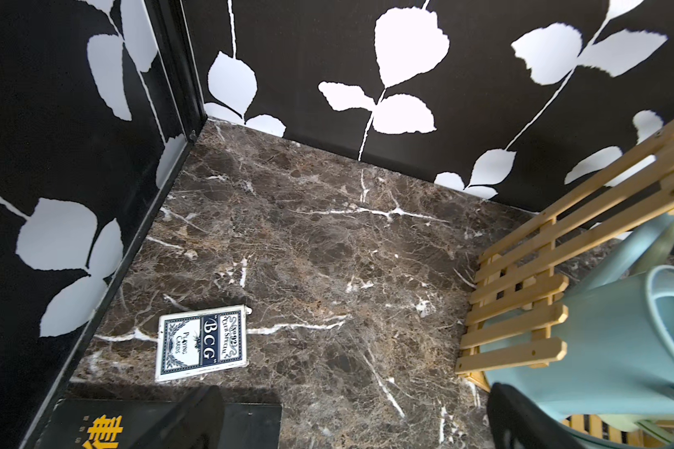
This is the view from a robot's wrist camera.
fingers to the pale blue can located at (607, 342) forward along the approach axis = 12.1 centimeters
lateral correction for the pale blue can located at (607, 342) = right
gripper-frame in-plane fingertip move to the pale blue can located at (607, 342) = 22.9 centimeters right, then 10.2 centimeters down
